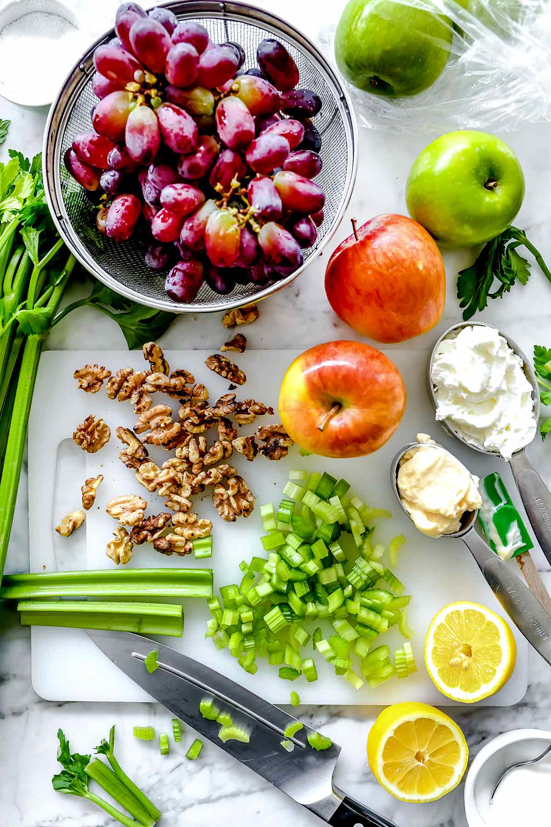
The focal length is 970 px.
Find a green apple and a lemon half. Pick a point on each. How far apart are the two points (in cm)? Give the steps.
Green apple: at (465, 188), depth ≈ 60.0 cm
Lemon half: at (469, 652), depth ≈ 62.0 cm
Offset in the image plane ≈ 29.3 cm
Depth offset = 62.0 − 60.0 = 2.0 cm
Straight-line distance = √(offset in the image plane² + depth offset²) = √(29.3² + 2.0²) = 29.4 cm
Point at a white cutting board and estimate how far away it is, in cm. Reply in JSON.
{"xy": [231, 541], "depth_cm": 65.5}
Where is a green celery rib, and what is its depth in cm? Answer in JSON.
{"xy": [105, 615], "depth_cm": 64.4}
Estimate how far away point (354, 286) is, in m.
0.600
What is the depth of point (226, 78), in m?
0.535
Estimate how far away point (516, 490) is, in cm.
66.5
